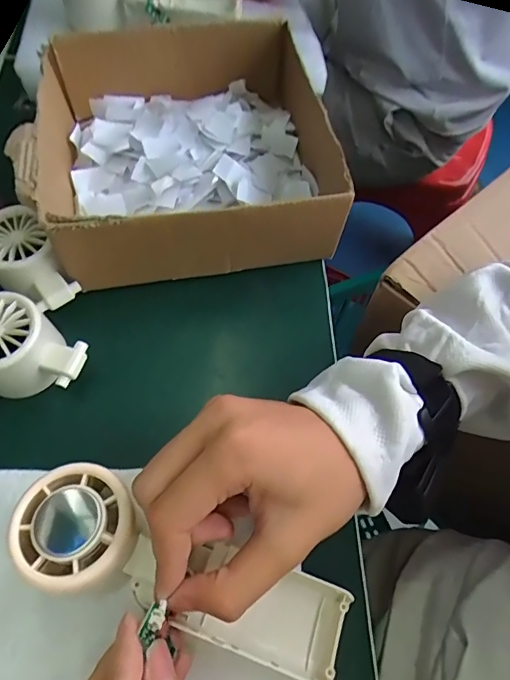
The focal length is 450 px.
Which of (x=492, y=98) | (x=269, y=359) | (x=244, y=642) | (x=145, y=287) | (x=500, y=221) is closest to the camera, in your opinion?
(x=244, y=642)

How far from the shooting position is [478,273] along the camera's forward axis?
0.30m

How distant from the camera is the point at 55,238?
0.28 meters

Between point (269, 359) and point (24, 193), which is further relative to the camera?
point (269, 359)

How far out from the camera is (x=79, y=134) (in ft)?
1.21

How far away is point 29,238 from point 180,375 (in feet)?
0.49

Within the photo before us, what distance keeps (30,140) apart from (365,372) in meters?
0.26

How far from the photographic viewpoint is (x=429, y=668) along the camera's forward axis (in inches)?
12.77

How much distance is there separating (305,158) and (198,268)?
132 mm

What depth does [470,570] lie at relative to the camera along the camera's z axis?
1.225ft

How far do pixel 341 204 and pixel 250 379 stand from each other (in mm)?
164

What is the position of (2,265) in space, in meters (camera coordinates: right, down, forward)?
(-0.166, -0.049, 0.297)

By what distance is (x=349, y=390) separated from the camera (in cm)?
24.1

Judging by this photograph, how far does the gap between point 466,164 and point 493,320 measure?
64.6 centimetres

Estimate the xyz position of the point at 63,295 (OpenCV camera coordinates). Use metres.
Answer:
(-0.131, -0.030, 0.308)

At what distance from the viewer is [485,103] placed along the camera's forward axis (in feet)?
2.03

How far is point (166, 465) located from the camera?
203mm

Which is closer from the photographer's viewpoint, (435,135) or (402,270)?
(402,270)

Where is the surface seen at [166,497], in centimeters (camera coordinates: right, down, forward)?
(-3.7, 6.6, 19.1)

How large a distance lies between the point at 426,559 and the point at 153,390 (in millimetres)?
278

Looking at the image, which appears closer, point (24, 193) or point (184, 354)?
point (24, 193)

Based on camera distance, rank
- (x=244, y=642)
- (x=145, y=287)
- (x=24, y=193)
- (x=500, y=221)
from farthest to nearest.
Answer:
(x=500, y=221)
(x=145, y=287)
(x=24, y=193)
(x=244, y=642)

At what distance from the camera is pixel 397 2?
0.50 metres
